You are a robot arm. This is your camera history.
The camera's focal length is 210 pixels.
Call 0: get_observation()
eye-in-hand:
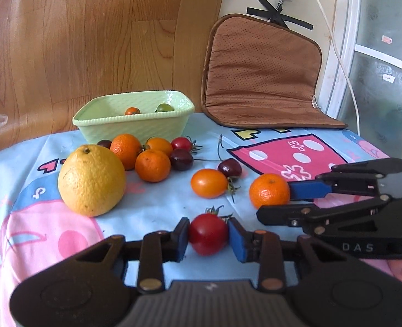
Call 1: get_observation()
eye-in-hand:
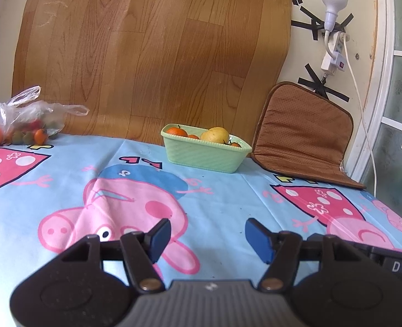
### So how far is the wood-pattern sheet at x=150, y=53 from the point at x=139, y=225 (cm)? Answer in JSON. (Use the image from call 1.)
{"answer_cm": 39.9}

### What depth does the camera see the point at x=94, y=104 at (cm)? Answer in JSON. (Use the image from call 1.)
{"answer_cm": 46.0}

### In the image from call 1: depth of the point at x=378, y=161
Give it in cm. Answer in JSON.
{"answer_cm": 52.9}

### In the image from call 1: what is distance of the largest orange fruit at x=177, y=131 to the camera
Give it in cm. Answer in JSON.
{"answer_cm": 36.2}

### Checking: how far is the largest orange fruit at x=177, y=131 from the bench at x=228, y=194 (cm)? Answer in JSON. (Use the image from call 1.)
{"answer_cm": 14.8}

